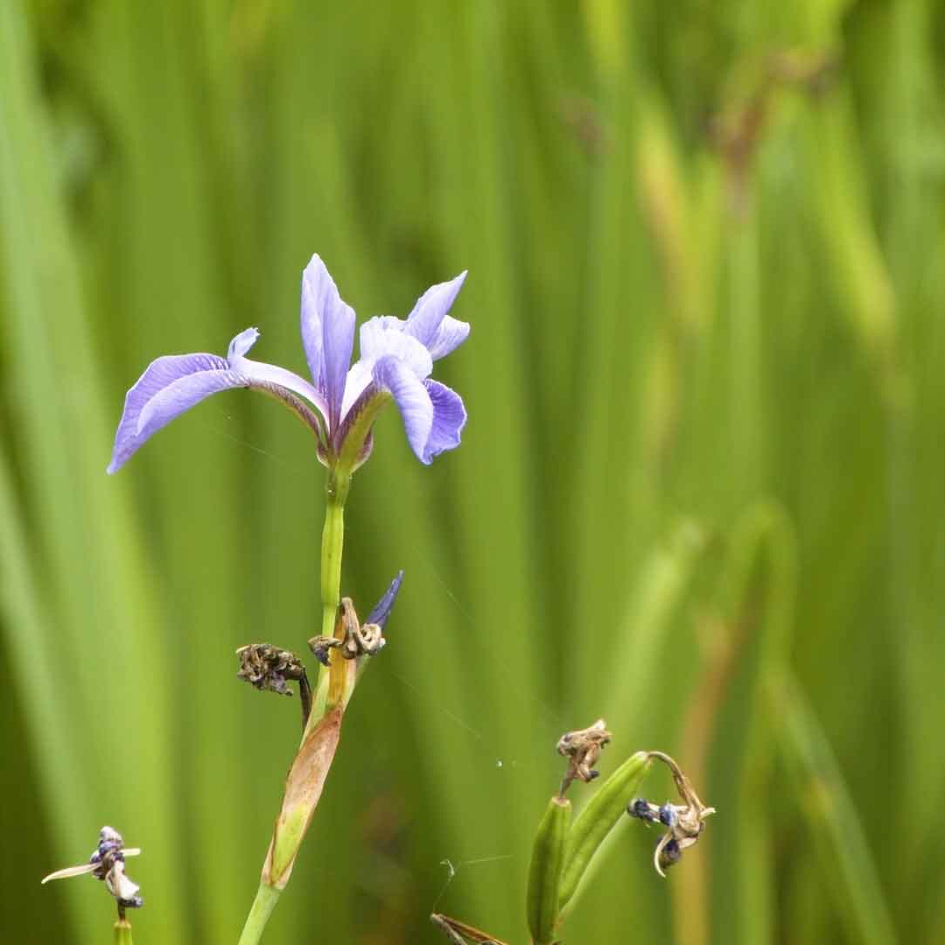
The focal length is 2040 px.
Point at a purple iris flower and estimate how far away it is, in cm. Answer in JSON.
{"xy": [331, 374], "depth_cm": 42.3}
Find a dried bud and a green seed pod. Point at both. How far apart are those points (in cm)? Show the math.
Dried bud: at (674, 815), depth ≈ 46.5 cm
Green seed pod: at (600, 822), depth ≈ 43.3 cm
Offset in the image plane ≈ 1.8 cm
Depth offset = 46.5 - 43.3 = 3.2 cm
Total distance = sqrt(offset in the image plane^2 + depth offset^2) = sqrt(1.8^2 + 3.2^2) = 3.7 cm
